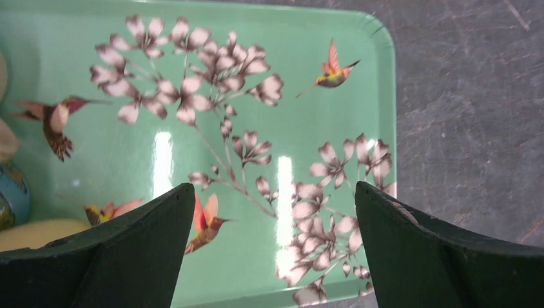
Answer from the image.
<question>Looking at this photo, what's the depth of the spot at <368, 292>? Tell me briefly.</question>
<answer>Estimated at 304 mm.</answer>
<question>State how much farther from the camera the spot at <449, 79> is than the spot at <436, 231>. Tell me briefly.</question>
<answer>It's 254 mm deeper.</answer>
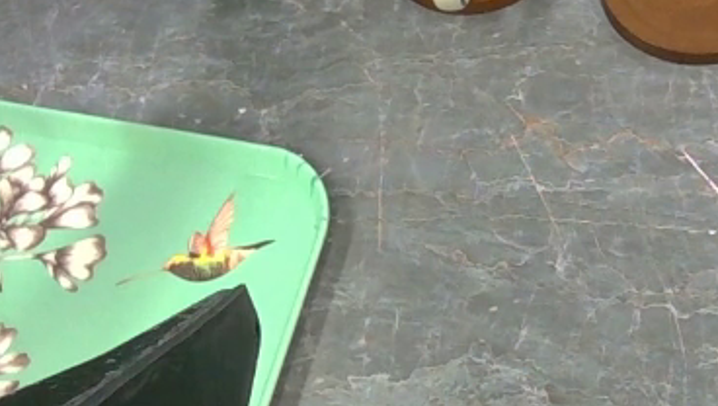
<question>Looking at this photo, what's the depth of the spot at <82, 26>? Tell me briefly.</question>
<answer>Estimated at 558 mm.</answer>
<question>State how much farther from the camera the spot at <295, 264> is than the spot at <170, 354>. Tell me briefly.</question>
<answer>It's 326 mm deeper.</answer>
